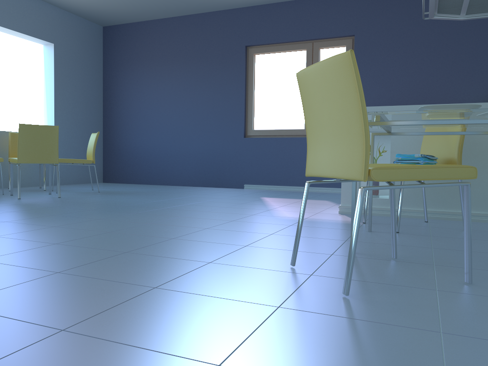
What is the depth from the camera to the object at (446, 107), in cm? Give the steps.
Edge pixels: (419, 108), (481, 106)
True size parallel to the image plane ≈ 25.3 cm
Size in the image = √((481 − 419)² + (108 − 106)²) = 62 px
Focal length ≈ 420 px
Distance from the camera = focal length × true size / size in the image = 420 × 25.3 / 62 = 171.4 cm
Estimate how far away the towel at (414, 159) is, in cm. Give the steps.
Edge pixels: (395, 159), (437, 159)
True size parallel to the image plane ≈ 25.3 cm
Size in the image = 437 − 395 = 42 px
Distance from the camera = focal length × true size / size in the image = 420 × 25.3 / 42 = 253.0 cm
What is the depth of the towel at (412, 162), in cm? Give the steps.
Edge pixels: (393, 161), (437, 162)
True size parallel to the image plane ≈ 26.3 cm
Size in the image = √((437 − 393)² + (162 − 161)²) = 44 px
Distance from the camera = focal length × true size / size in the image = 420 × 26.3 / 44 = 251.0 cm
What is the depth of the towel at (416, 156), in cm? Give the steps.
Edge pixels: (395, 155), (437, 157)
True size parallel to the image plane ≈ 25.3 cm
Size in the image = √((437 − 395)² + (157 − 155)²) = 42 px
Distance from the camera = focal length × true size / size in the image = 420 × 25.3 / 42 = 253.0 cm
